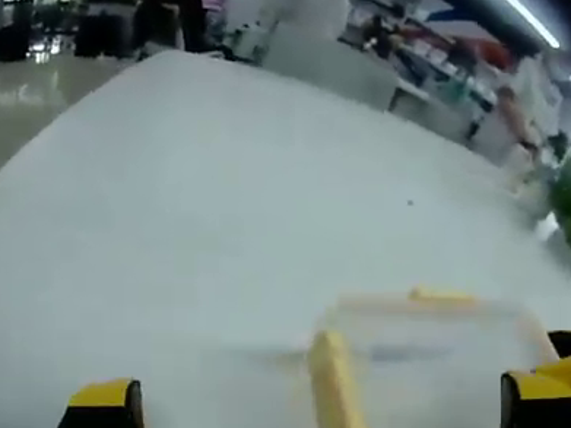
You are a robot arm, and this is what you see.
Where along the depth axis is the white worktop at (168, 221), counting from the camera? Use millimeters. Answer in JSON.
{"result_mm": 242}
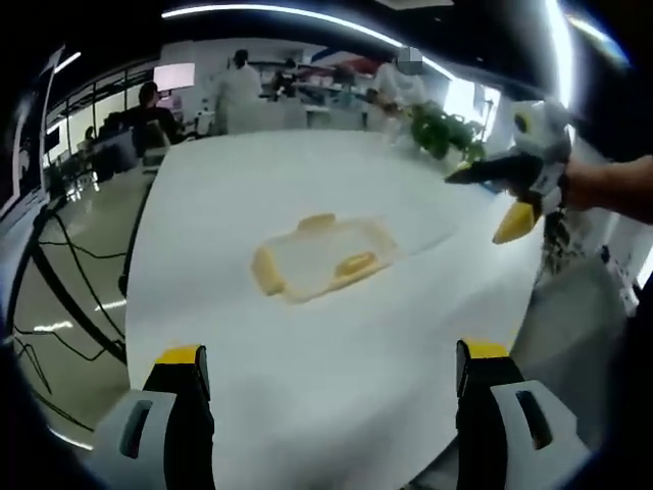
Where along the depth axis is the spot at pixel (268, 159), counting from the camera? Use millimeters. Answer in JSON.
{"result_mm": 579}
